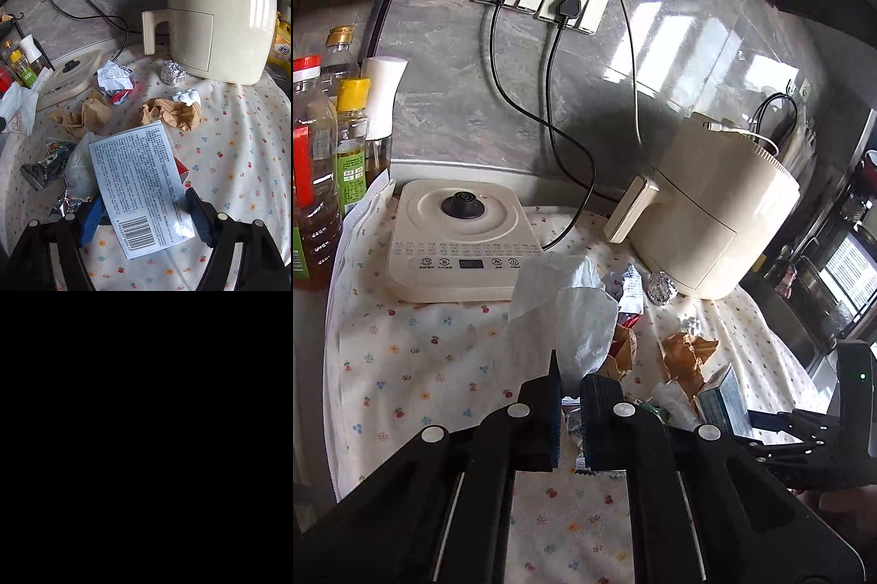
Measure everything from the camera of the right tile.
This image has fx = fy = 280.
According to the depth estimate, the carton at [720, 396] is 20cm from the camera.
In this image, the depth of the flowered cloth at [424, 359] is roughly 19cm.
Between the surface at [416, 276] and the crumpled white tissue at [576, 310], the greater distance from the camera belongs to the surface at [416, 276].
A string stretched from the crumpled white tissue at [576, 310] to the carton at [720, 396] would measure 17cm.
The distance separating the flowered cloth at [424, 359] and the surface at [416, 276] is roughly 8cm.
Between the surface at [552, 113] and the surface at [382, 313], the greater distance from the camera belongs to the surface at [552, 113].
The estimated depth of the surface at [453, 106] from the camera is 29cm.
